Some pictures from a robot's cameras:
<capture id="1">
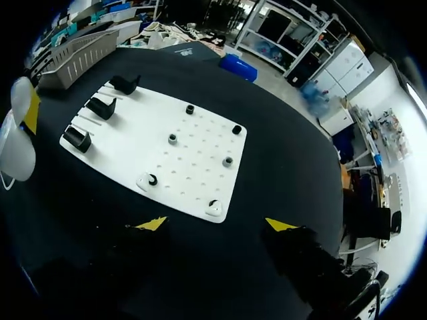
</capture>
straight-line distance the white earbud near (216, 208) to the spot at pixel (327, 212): 29.4 cm
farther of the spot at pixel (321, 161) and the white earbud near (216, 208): the spot at pixel (321, 161)
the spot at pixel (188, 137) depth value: 19.2 cm
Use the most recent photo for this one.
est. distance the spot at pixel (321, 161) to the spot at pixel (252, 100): 24.6 cm
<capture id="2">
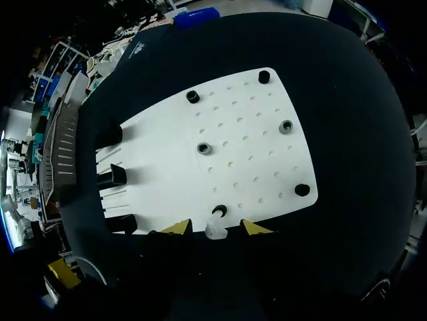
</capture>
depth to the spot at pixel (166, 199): 14.6 cm
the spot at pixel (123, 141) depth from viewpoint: 16.5 cm
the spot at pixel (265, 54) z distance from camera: 13.5 cm
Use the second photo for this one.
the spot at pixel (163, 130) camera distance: 14.9 cm
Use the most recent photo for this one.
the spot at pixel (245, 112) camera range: 13.1 cm
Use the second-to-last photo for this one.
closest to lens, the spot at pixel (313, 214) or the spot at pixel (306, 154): the spot at pixel (313, 214)
